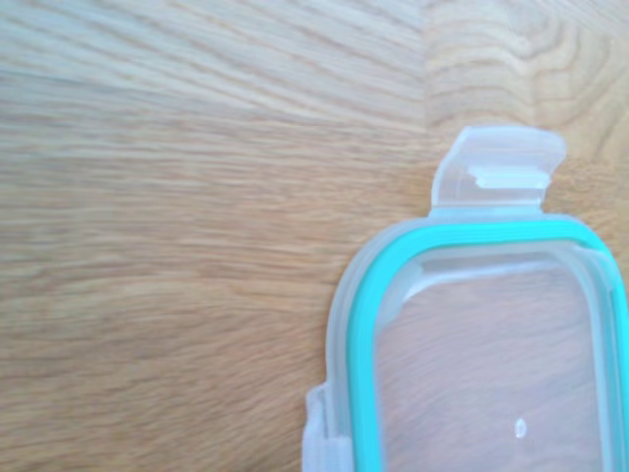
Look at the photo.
[INFO] proximity winner the spot at pixel <51, 338> vs the spot at pixel <420, 19>: The spot at pixel <51, 338>
[INFO] 3D dist the spot at pixel <55, 127> to the lid @ <491, 324>: 136 millimeters
[INFO] the spot at pixel <537, 92> range from camera: 210 millimeters
[INFO] line length the spot at pixel <537, 92> to the spot at pixel <310, 389>: 134 millimeters
[INFO] closest between the lid @ <491, 324> and the spot at pixel <56, 402>: The spot at pixel <56, 402>
